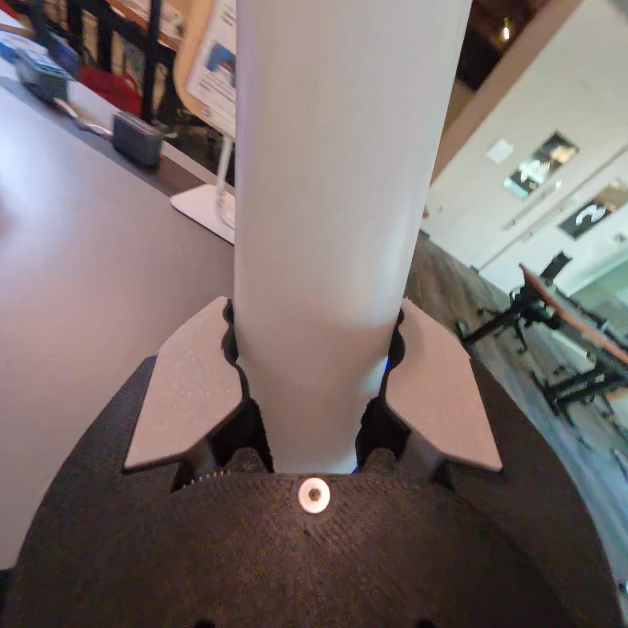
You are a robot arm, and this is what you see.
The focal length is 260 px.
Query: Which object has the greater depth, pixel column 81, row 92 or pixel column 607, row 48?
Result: Pixel column 607, row 48.
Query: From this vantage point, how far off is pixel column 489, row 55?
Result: About 4.8 metres.
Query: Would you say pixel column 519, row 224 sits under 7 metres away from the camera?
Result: Yes.
